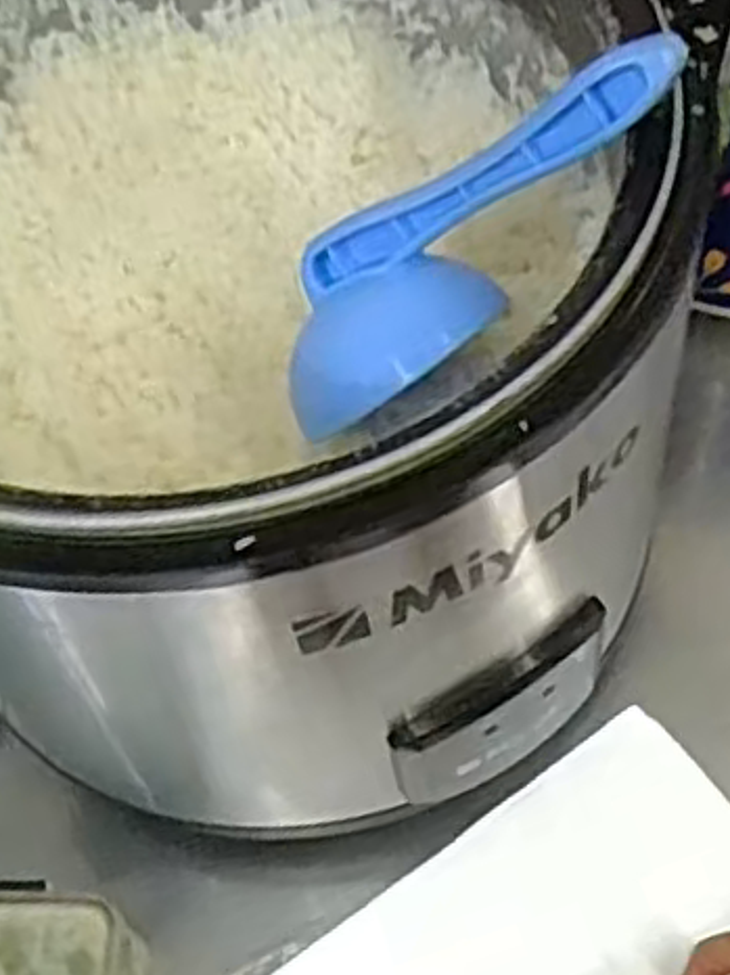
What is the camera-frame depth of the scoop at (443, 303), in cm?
45.8
